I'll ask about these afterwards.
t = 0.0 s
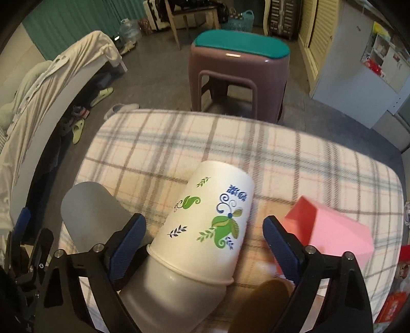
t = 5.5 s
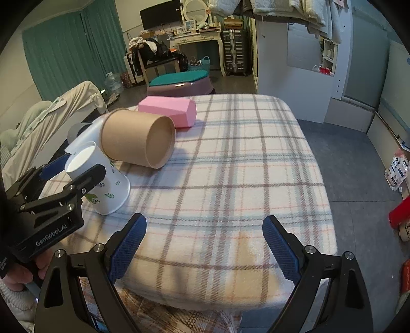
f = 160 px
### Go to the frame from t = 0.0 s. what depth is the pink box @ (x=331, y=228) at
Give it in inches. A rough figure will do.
~3 inches

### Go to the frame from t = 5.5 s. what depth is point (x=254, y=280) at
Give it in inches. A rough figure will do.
~5 inches

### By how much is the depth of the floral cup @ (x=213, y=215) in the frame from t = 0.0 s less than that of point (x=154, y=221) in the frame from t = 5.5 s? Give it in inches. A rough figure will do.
3 inches

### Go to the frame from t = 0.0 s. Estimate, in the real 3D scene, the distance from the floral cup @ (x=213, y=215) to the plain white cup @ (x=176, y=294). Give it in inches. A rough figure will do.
~2 inches

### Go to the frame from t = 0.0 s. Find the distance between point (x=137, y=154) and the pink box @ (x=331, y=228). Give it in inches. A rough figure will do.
~9 inches

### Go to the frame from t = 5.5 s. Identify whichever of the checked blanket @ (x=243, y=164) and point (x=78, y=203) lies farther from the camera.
the checked blanket @ (x=243, y=164)

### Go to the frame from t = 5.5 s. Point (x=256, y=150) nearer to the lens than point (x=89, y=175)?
no

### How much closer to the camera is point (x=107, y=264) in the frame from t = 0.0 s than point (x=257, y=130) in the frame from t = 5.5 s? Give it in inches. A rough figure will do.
8 inches

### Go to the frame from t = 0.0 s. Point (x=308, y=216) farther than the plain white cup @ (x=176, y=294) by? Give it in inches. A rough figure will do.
~1 inch

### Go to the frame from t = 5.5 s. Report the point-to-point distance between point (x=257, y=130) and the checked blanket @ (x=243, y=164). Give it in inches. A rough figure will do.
~3 inches

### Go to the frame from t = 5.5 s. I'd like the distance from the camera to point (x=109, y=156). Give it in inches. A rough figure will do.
~8 inches

